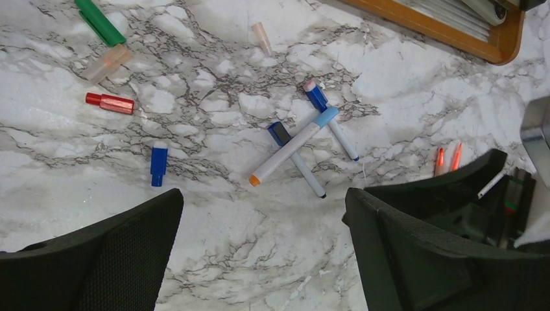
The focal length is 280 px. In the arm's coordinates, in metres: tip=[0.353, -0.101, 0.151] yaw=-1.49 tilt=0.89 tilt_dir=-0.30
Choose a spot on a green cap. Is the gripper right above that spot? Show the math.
Green cap: pixel (92, 15)
Spot straight below the gripper: (208, 169)
Offset right in the image ≈ -0.090 m
Offset up in the image ≈ 0.126 m
Image right, in the arm's axes = (cos(yaw), sin(yaw)) = (cos(-1.49), sin(-1.49)) = (0.081, -0.997)
Image up, in the arm's axes = (-sin(yaw), cos(yaw)) = (0.997, 0.081)
Move = offset right * image right + offset up * image up = -0.090 * (0.081, -0.997) + 0.126 * (0.997, 0.081) = (0.118, 0.100) m
Goal = tip + move = (0.353, -0.101) + (0.118, 0.100) = (0.471, -0.001) m
Length of the move = sqrt(0.118^2 + 0.100^2) = 0.155 m
Lined up (within 0.02 m)? 0.155 >= 0.02, so no
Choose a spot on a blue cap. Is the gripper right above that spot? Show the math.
Blue cap: pixel (159, 155)
Spot straight below the gripper: (208, 169)
Offset right in the image ≈ -0.045 m
Offset up in the image ≈ 0.016 m
Image right, in the arm's axes = (cos(yaw), sin(yaw)) = (cos(-1.49), sin(-1.49)) = (0.081, -0.997)
Image up, in the arm's axes = (-sin(yaw), cos(yaw)) = (0.997, 0.081)
Move = offset right * image right + offset up * image up = -0.045 * (0.081, -0.997) + 0.016 * (0.997, 0.081) = (0.012, 0.046) m
Goal = tip + move = (0.353, -0.101) + (0.012, 0.046) = (0.365, -0.055) m
Length of the move = sqrt(0.012^2 + 0.046^2) = 0.048 m
Lined up (within 0.02 m)? 0.048 >= 0.02, so no
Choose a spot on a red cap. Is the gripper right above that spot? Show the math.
Red cap: pixel (92, 97)
Spot straight below the gripper: (208, 169)
Offset right in the image ≈ -0.092 m
Offset up in the image ≈ 0.063 m
Image right, in the arm's axes = (cos(yaw), sin(yaw)) = (cos(-1.49), sin(-1.49)) = (0.081, -0.997)
Image up, in the arm's axes = (-sin(yaw), cos(yaw)) = (0.997, 0.081)
Move = offset right * image right + offset up * image up = -0.092 * (0.081, -0.997) + 0.063 * (0.997, 0.081) = (0.055, 0.097) m
Goal = tip + move = (0.353, -0.101) + (0.055, 0.097) = (0.408, -0.004) m
Length of the move = sqrt(0.055^2 + 0.097^2) = 0.112 m
Lined up (within 0.02 m)? 0.112 >= 0.02, so no
